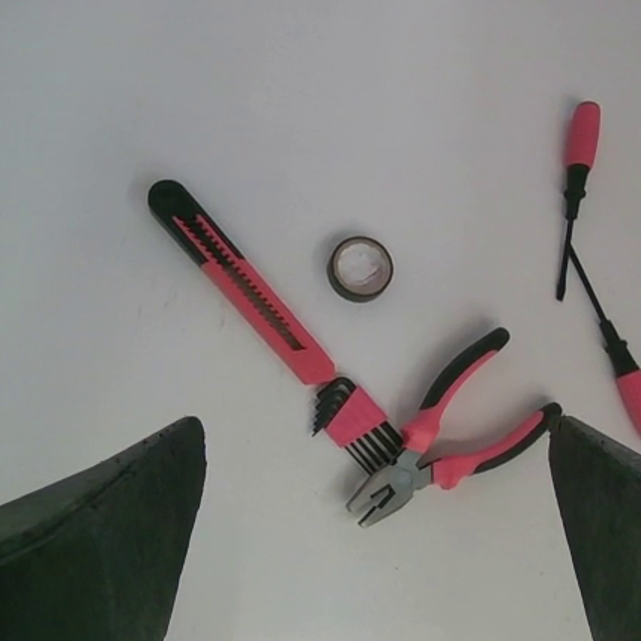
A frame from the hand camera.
- If a tool sits on the left side of the red-handled screwdriver at 584,126 in the camera's view and pushes it sideways, will the red-handled screwdriver at 584,126 move away from the gripper? Answer in JSON.
- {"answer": "yes"}
- If a scanner read this picture from top to bottom, which of the red-handled screwdriver at 584,126 or the pliers at 391,487 would get scanned last? Answer in JSON.
- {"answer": "the pliers"}
- Suppose someone pokes the red-handled screwdriver at 584,126 so it slides right in the picture; does it go toward the centre or away from the centre of the frame? Answer in JSON.
- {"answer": "away from the centre"}
- After rotating the image 180 degrees, would the red-handled screwdriver at 584,126 be shown lower than the pliers at 391,487? Answer in JSON.
- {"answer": "yes"}
